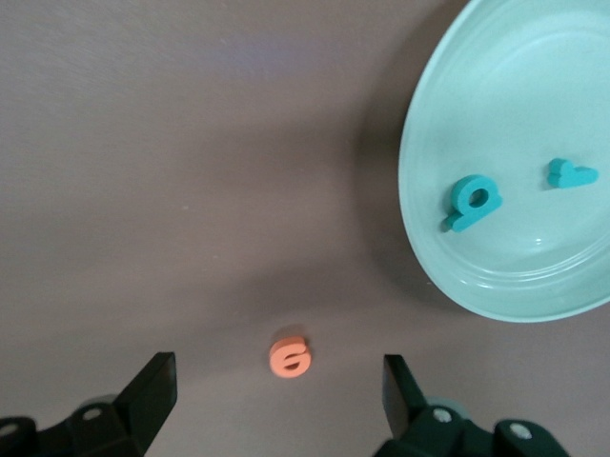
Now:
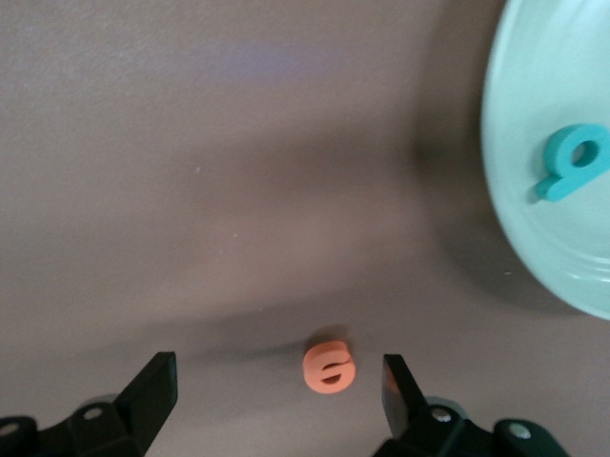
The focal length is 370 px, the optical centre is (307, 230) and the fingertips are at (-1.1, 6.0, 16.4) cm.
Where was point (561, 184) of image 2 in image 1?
[462, 219]
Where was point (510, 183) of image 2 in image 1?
[426, 216]
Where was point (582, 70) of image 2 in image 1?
[477, 137]
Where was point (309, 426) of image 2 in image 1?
[273, 403]
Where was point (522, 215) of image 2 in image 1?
[435, 241]
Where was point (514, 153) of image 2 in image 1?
[429, 195]
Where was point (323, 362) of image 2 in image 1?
[285, 353]
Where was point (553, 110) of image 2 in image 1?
[457, 164]
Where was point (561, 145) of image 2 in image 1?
[462, 190]
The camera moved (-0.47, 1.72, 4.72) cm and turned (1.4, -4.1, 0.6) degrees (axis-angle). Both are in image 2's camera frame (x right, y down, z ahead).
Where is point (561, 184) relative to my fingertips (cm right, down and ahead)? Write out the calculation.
Same point in image 1: (462, 219)
Lens distortion: small
Corrected for the turn = (462, 219) rotated by (-1.4, 4.1, -0.6) degrees = (494, 226)
Disparity in x = 494 - 561 = -67 px
Pixels from centre = 494 - 307 = 187 px
Depth = (focal length · move right - pixels from centre · move ahead) / disparity = (370 · (-0.47) - 187 · 4.72) / (-67) = (-173.9 - 882.64) / (-67) = -1056.54 / (-67) = 15.8 cm
Right of the camera ≈ 11.0 cm
Down from the camera ≈ -2.0 cm
From the fingertips = (right, down, depth) - fingertips = (11.0, -2.0, 15.8) - (-1.1, 6.0, 16.4) = (12.1, -8.0, -0.6) cm
Would the fingertips close on that exact spot? no
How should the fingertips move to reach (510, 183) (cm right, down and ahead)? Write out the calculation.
Same point in image 1: (426, 216)
Lens distortion: small
Corrected for the turn = (426, 216) rotated by (-1.4, 4.1, -0.6) degrees = (456, 223)
Disparity in x = 456 - 510 = -54 px
Pixels from centre = 456 - 307 = 149 px
Depth = (focal length · move right - pixels from centre · move ahead) / disparity = (370 · (-0.47) - 149 · 4.72) / (-54) = (-173.9 - 703.28) / (-54) = -877.18 / (-54) = 16.2 cm
Right of the camera = (x - centre x) · depth / focal length = (510 - 307) · 16.2 / 370 = 8.9 cm
Down from the camera = (y - centre y) · depth / focal length = (183 - 230) · 16.2 / 370 = -2.1 cm
From the fingertips = (right, down, depth) - fingertips = (8.9, -2.1, 16.2) - (-1.1, 6.0, 16.4) = (10.0, -8.1, -0.2) cm
Would the fingertips close on that exact spot? no
